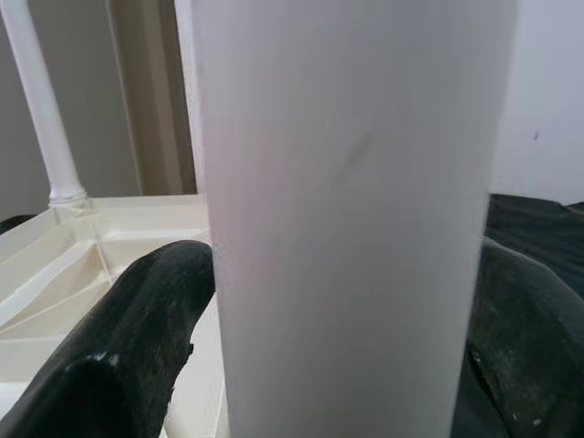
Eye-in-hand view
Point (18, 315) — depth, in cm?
30.2 centimeters

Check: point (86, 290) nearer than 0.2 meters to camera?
no

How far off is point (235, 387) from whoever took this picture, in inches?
3.0 inches

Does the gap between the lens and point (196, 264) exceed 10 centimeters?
no

